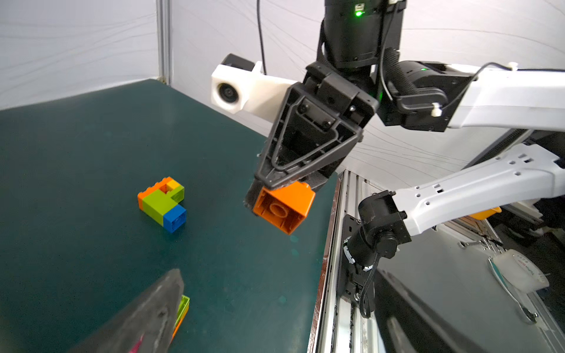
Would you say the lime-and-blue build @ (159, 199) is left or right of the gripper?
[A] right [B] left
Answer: B
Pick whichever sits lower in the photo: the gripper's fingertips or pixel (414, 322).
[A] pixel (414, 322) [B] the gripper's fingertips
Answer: A
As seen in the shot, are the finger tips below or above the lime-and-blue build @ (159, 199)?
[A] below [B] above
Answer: A
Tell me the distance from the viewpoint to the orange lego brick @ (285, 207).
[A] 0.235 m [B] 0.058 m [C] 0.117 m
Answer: C
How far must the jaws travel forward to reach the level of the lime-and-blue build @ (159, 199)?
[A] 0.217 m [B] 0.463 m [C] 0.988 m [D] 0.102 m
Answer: A
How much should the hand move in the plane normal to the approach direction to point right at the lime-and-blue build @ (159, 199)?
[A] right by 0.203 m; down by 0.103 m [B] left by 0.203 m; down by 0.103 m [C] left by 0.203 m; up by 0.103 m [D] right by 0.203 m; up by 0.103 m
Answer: B
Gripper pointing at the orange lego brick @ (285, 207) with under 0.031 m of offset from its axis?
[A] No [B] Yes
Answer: B
